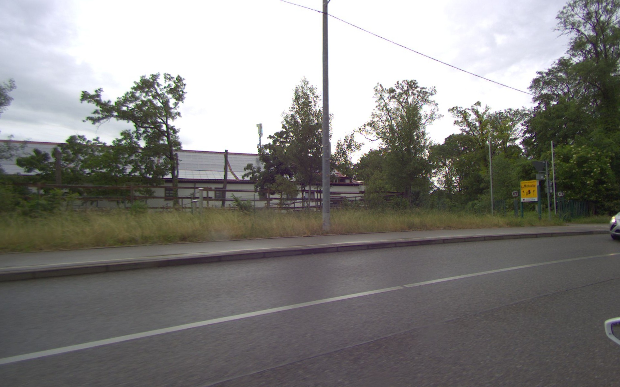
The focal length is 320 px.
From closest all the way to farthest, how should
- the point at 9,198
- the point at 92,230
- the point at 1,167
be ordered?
the point at 92,230, the point at 9,198, the point at 1,167

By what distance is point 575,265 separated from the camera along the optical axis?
701 cm

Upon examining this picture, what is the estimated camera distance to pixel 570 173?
25069 millimetres

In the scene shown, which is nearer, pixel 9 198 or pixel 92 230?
pixel 92 230

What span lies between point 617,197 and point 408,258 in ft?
89.6

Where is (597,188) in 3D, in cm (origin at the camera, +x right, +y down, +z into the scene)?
(2208, -57, 2463)

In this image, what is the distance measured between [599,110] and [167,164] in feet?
148

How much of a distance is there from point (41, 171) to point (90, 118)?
7.18 m

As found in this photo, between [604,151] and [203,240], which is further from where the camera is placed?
[604,151]

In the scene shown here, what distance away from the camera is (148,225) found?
9.71 metres

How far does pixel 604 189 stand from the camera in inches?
964

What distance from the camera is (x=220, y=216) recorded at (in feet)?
37.2

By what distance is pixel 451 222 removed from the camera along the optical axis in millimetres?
15317

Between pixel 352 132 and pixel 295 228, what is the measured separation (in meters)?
8.65

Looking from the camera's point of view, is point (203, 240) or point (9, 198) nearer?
point (203, 240)

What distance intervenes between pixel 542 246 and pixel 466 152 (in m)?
73.8

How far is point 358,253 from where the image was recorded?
797 centimetres

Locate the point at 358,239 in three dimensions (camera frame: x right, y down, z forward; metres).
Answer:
(1.36, 1.24, 9.42)

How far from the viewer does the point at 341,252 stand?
26.0ft

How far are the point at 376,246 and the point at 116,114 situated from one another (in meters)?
37.9

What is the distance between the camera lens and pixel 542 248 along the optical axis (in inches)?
359

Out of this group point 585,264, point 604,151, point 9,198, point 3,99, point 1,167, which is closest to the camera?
point 585,264

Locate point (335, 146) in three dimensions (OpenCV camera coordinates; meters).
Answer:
(1.39, -2.81, 18.90)
